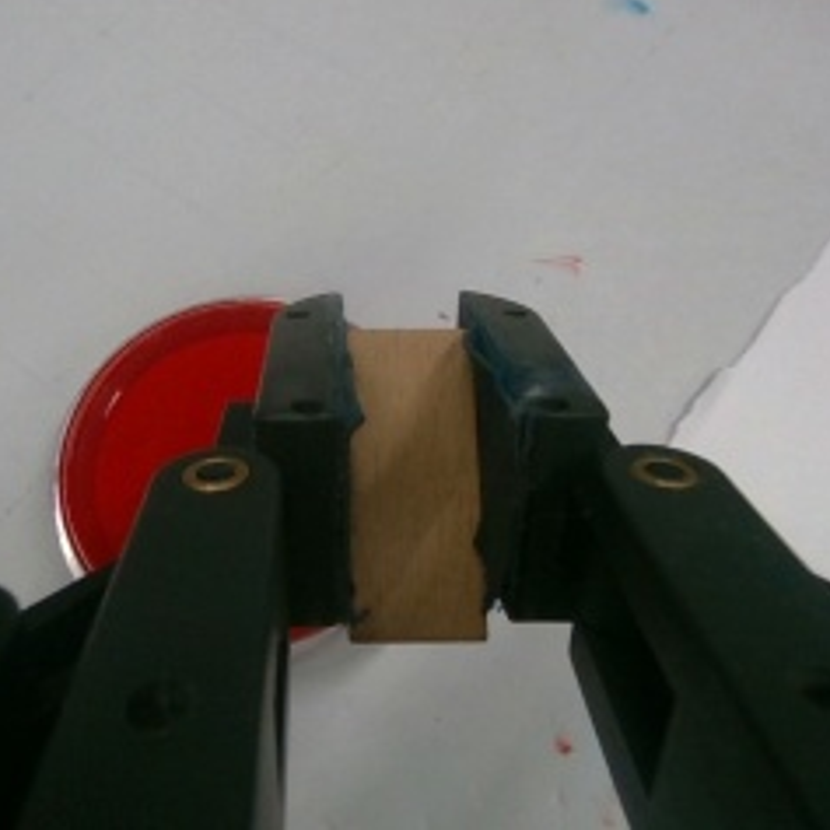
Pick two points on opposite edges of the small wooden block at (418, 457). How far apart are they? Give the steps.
Real size ~ 3.9 cm
Opposite edges: (418, 330), (418, 639)
Apparent size = 639 - 330 = 309 px
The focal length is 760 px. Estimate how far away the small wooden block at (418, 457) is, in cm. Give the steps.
Distance = focal length * real size / apparent size = 760 * 3.9 / 309 = 9.6 cm
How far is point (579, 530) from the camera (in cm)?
8.5
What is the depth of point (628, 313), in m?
0.190
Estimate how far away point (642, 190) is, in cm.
20.3
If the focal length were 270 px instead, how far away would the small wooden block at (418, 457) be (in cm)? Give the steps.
Distance = focal length * real size / apparent size = 270 * 3.9 / 309 = 3.4 cm
